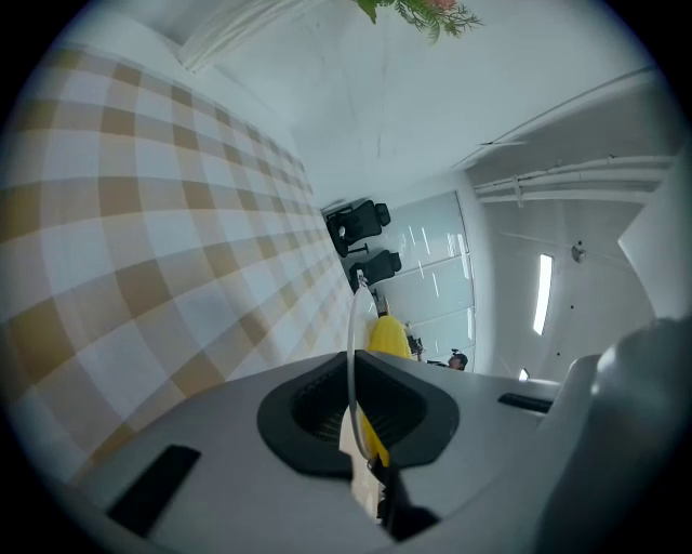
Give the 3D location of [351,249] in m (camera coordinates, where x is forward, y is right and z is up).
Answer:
(2.313, 0.017, 0.337)

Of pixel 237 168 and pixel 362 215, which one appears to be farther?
pixel 362 215

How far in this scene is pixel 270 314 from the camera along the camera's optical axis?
0.553 feet

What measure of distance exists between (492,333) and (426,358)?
1534 millimetres

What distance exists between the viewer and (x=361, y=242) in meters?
2.521

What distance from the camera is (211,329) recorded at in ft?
0.324

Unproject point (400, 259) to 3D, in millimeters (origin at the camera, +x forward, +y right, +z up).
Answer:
(2525, 796, 218)

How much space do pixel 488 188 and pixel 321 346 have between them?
9.341ft

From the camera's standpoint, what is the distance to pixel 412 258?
2.505 meters

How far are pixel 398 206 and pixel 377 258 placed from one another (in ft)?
2.817

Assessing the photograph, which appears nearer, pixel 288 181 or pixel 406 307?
pixel 288 181

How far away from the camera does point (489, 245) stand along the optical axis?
2268 millimetres

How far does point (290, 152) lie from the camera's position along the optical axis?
0.360 metres

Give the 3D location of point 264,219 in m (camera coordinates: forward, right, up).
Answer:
(0.205, -0.121, 0.075)

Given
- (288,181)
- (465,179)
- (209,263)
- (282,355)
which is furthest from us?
(465,179)

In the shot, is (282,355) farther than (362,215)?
No

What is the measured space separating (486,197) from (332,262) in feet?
9.127

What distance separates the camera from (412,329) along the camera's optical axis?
279.0 centimetres

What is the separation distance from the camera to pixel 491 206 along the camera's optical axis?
2059mm

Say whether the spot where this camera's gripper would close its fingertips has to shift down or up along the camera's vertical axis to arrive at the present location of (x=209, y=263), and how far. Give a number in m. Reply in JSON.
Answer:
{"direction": "up", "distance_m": 0.061}

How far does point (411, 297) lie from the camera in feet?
8.704

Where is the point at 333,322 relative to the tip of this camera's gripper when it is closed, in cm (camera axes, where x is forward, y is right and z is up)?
(21.2, -4.3, -4.9)

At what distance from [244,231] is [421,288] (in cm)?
278.2

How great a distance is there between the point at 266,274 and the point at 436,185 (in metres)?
2.759

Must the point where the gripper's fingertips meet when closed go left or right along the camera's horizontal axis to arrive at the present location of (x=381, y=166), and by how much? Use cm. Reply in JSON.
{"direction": "right", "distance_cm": 21.6}

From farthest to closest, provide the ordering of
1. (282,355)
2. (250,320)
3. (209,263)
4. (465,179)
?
(465,179) → (282,355) → (250,320) → (209,263)

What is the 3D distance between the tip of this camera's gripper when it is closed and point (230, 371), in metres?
0.107
